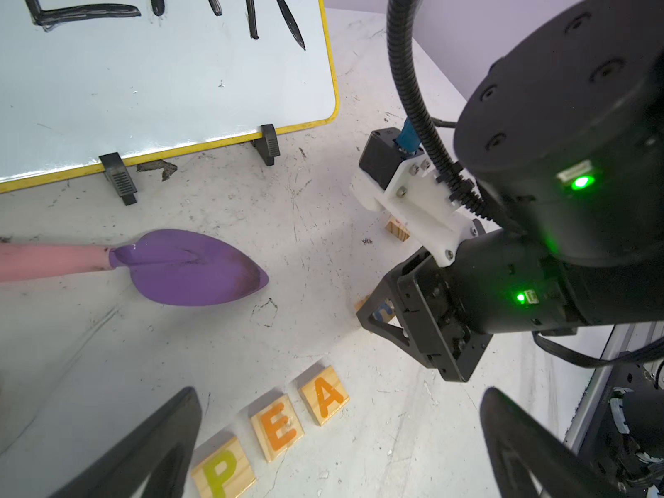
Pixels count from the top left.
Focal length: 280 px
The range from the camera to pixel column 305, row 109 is 318 mm.
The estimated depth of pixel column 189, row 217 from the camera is 264 mm.
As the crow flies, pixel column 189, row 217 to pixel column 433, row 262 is 218 mm.
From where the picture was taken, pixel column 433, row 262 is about 169 mm away.
